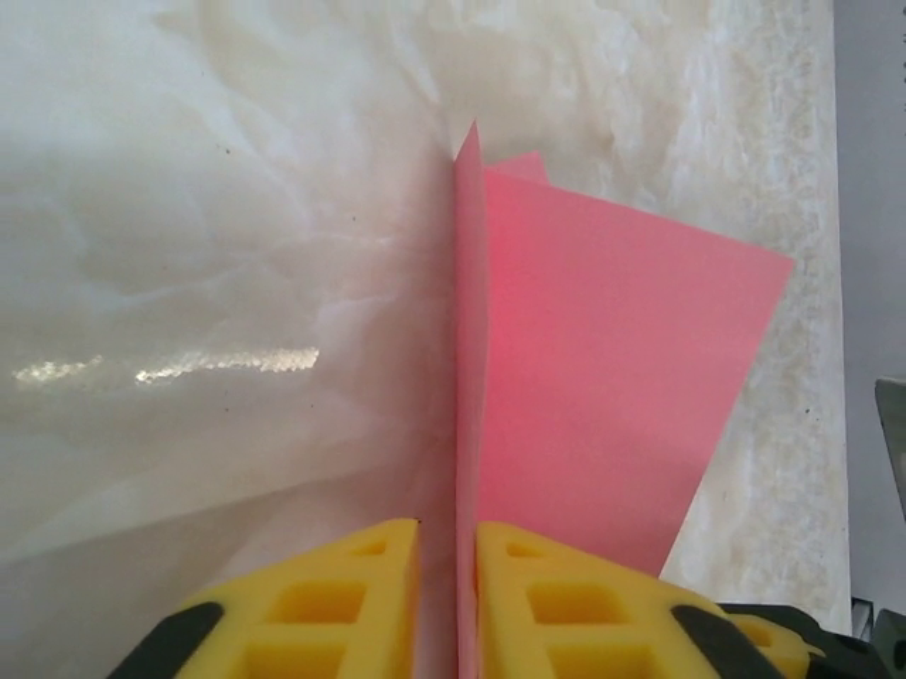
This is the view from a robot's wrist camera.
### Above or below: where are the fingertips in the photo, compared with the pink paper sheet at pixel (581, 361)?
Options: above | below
below

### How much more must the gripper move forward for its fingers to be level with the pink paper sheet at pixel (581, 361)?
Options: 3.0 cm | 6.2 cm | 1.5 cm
6.2 cm

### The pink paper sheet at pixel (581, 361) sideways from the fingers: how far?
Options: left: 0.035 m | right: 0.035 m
right: 0.035 m

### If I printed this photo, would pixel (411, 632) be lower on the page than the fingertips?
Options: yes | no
yes

